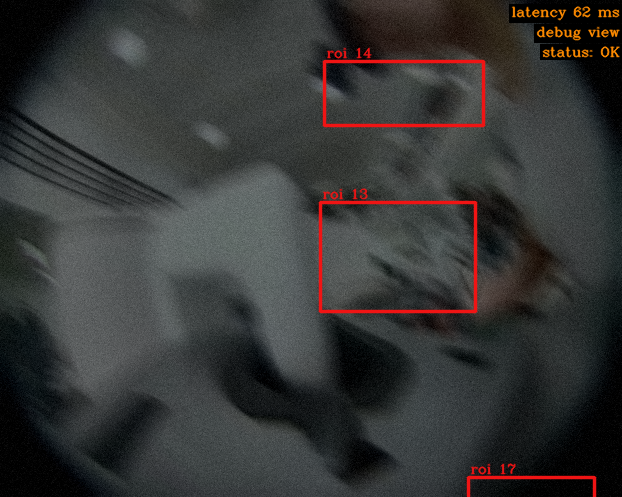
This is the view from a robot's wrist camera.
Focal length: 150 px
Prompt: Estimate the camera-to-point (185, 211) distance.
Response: Around 6.5 centimetres

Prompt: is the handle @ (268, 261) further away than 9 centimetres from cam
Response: Nope

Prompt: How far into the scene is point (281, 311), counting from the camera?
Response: Around 6.1 centimetres

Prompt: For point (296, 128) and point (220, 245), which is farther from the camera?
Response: Point (296, 128)

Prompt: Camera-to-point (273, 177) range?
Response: Around 6.2 centimetres

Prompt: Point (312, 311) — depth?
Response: Around 6.4 centimetres

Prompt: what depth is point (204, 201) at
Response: Around 6.3 centimetres

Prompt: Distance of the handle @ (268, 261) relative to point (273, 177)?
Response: Around 3.8 centimetres

